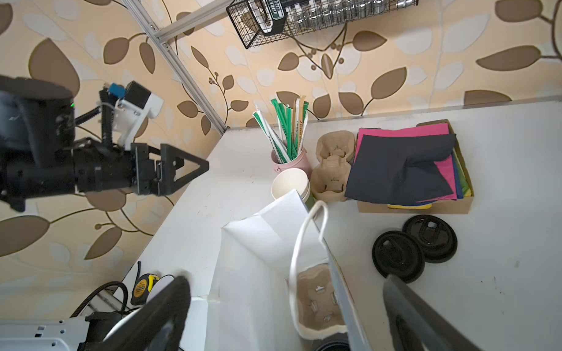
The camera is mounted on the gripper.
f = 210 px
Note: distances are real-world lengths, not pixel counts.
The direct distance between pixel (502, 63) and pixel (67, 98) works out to 81.1 centimeters.
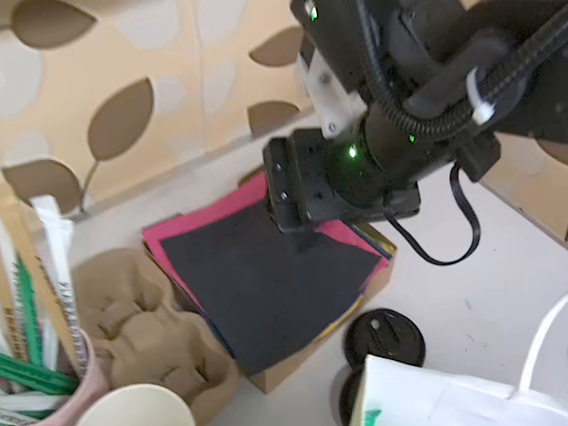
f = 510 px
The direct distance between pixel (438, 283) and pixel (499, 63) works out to 41.8 centimeters.
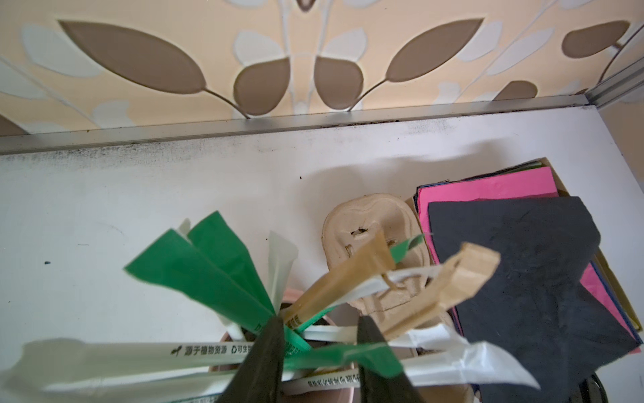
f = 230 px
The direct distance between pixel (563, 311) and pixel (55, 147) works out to 59.7 centimeters.
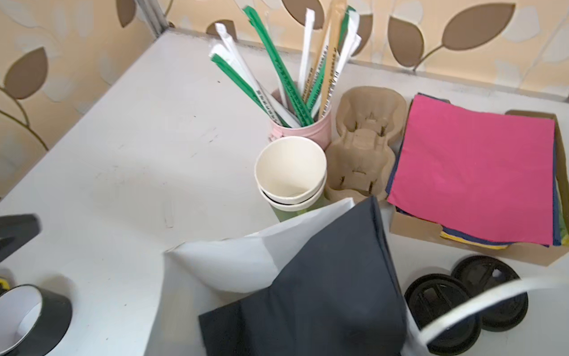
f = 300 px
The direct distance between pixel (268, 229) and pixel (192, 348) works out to 8.2 centimeters.
